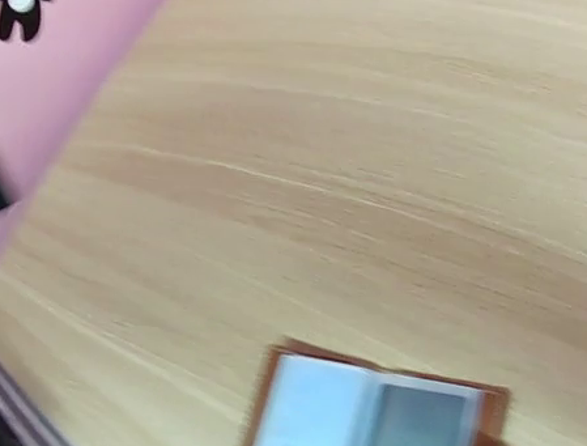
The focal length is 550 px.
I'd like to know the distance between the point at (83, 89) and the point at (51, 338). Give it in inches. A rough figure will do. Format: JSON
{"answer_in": 15}
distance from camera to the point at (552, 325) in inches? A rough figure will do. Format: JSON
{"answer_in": 12}
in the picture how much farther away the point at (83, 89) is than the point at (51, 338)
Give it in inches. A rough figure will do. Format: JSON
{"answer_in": 9}
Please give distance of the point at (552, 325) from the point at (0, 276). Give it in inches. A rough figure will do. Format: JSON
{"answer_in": 23}
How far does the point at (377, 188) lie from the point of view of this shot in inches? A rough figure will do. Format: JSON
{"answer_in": 16}
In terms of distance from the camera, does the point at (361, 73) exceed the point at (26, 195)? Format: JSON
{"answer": false}
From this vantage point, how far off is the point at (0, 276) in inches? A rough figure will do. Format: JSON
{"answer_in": 23}
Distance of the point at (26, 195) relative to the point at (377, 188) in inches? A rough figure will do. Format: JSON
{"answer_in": 20}
